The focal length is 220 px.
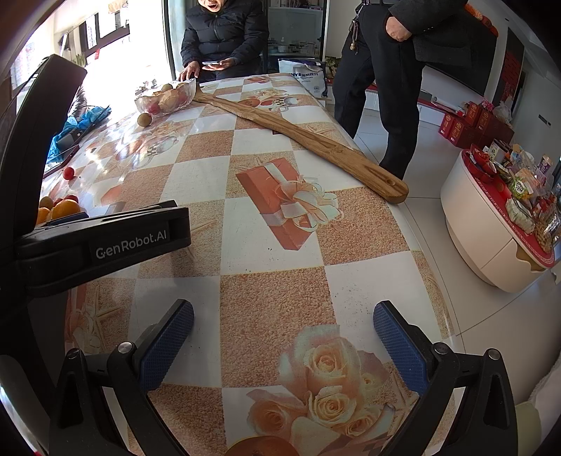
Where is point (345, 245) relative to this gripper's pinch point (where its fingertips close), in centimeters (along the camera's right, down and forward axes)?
(4.0, -3.3, 0.8)

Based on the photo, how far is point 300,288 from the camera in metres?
0.121

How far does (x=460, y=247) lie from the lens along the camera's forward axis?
0.780 metres

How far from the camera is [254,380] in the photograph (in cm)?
9.0

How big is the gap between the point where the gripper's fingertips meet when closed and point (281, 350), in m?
0.035

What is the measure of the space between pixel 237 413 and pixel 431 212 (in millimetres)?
1204

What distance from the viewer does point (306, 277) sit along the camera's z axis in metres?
0.125

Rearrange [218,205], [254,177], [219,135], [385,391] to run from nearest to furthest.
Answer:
1. [385,391]
2. [218,205]
3. [254,177]
4. [219,135]

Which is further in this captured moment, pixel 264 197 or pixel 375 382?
pixel 264 197

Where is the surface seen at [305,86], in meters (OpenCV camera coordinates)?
(0.162, -1.115, 1.278)

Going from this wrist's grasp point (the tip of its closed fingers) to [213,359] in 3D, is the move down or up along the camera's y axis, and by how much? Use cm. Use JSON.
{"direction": "down", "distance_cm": 2.5}

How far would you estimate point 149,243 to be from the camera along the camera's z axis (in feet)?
0.281

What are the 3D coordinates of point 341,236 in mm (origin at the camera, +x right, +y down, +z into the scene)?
(39, -2, 142)

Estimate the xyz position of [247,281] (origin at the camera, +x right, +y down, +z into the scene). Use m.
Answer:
(-0.021, 0.024, 0.124)

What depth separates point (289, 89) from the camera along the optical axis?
34.2 cm

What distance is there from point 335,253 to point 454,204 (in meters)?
1.042

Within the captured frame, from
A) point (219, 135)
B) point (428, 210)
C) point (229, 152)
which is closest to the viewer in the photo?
point (229, 152)

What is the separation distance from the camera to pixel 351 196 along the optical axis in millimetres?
163

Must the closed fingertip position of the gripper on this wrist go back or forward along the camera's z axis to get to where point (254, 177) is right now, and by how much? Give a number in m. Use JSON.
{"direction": "forward", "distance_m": 0.051}

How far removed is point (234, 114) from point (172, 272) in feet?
0.833

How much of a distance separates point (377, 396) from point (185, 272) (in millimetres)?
132

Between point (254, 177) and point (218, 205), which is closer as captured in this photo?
point (218, 205)

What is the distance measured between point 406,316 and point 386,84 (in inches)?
31.41

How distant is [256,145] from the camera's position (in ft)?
0.703

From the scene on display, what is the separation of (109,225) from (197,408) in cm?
9.5

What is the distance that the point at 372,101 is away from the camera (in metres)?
1.544

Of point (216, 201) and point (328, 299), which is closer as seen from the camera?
point (328, 299)
